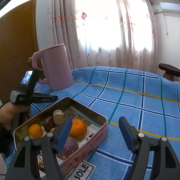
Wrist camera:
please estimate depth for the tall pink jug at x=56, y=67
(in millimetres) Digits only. 363
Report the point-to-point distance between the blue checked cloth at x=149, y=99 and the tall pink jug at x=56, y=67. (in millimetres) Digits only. 400
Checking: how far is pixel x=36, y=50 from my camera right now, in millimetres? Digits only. 817
